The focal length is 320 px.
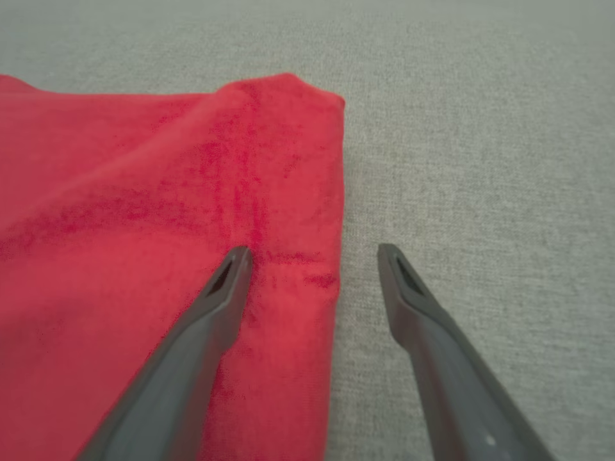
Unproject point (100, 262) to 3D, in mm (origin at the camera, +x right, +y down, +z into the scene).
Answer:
(-66, 10, 101)

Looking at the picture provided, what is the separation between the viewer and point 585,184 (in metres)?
0.141

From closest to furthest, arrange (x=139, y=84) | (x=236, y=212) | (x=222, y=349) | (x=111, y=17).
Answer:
(x=222, y=349)
(x=236, y=212)
(x=139, y=84)
(x=111, y=17)

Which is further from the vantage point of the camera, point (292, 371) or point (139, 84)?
point (139, 84)

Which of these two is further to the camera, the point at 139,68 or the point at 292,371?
the point at 139,68

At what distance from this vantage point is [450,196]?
0.137 metres

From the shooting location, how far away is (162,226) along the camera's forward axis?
0.108 m

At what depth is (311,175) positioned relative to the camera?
0.112 metres

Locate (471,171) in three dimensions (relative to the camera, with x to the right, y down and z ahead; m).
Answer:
(0.075, -0.026, 0.144)

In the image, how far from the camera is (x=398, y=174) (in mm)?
144

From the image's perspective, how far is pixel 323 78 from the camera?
189mm

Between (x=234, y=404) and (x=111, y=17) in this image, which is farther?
(x=111, y=17)

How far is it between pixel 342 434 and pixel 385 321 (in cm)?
3.7

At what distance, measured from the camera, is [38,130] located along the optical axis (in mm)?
117

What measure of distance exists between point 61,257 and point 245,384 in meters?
0.071

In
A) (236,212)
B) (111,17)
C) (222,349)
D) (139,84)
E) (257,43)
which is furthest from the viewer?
(111,17)

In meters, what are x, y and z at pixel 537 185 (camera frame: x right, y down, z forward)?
(0.102, -0.020, 0.140)

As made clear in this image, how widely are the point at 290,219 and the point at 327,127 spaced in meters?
0.038

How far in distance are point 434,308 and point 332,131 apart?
2.77 inches

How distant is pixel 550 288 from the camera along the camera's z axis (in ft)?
0.376

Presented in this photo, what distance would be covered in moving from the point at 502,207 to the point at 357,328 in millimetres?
82

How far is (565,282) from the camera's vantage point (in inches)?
4.55

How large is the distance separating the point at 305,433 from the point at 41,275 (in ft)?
0.306
